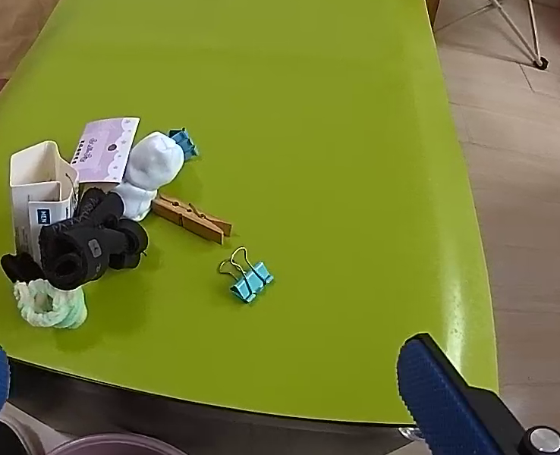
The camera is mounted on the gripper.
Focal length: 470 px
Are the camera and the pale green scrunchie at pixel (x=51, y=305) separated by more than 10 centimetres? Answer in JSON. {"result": true}
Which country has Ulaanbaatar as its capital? Mongolia
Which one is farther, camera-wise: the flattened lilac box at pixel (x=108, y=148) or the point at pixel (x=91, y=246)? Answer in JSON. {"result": "flattened lilac box"}
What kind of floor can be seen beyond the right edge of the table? The floor there is light, wood-look planking.
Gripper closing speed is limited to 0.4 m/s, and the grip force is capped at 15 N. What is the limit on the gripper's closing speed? 0.4 m/s
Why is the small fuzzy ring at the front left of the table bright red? It isn't bright red; the fuzzy ring is pale green.
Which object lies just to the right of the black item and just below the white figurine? A wooden clothespin
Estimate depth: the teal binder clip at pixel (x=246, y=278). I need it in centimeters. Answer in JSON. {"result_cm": 29.5}
